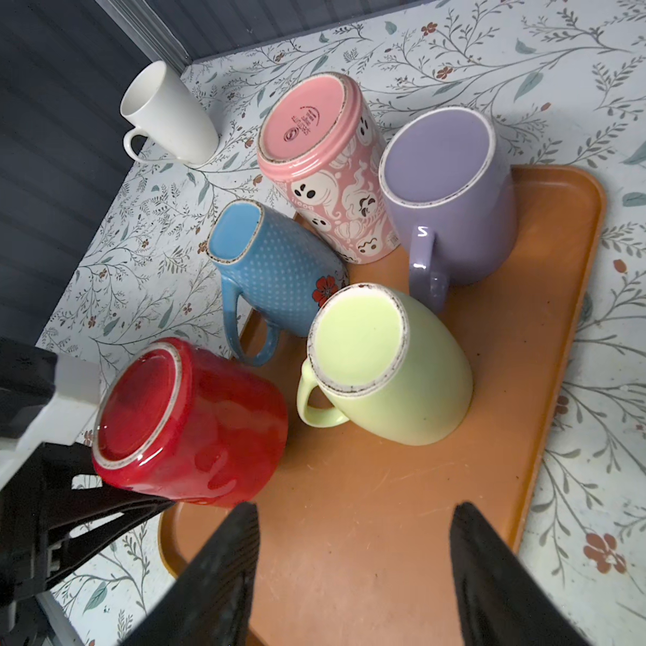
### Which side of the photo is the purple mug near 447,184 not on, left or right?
left

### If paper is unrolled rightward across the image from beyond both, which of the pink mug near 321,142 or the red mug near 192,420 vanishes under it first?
the red mug

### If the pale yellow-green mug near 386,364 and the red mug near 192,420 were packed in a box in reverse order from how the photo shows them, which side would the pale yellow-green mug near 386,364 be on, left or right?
left

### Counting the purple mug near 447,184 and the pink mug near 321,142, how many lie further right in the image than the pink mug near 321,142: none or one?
one

